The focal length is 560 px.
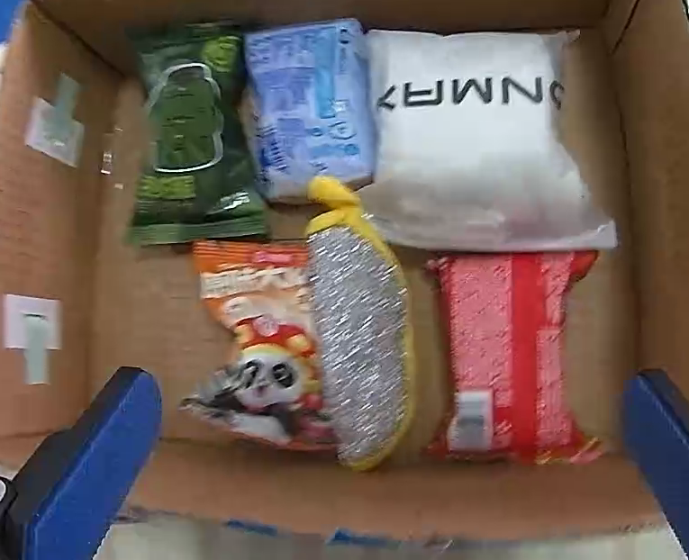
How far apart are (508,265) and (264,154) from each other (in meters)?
0.14

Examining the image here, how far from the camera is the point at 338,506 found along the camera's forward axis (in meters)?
0.20

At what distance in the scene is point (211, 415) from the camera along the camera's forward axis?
25.8 cm

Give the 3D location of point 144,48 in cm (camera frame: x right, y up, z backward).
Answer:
(-12.0, 13.3, -29.0)

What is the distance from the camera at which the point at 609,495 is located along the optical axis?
18.3 cm

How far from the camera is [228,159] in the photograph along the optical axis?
289 millimetres

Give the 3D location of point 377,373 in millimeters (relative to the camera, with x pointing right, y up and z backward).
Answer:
(15, -43, -251)

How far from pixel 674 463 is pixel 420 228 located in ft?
0.59

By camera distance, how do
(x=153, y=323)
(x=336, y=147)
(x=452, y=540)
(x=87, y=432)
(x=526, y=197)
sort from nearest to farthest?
1. (x=87, y=432)
2. (x=452, y=540)
3. (x=526, y=197)
4. (x=336, y=147)
5. (x=153, y=323)

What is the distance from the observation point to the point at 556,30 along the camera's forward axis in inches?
11.01

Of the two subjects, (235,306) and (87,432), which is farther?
(235,306)

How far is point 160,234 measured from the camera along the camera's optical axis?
30.4cm

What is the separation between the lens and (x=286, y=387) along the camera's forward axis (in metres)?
0.27

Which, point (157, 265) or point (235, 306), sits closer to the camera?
point (235, 306)

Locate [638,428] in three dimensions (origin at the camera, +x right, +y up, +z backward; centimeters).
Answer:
(5.8, -3.1, -9.7)

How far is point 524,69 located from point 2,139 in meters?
0.27

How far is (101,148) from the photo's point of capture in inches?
13.29

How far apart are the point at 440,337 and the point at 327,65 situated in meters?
0.15

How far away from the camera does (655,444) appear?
8.9 cm

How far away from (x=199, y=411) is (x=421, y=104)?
0.18 metres

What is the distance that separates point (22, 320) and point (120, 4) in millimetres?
186

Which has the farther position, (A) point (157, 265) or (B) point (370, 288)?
(A) point (157, 265)

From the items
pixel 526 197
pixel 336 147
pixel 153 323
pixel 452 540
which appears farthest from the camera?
pixel 153 323
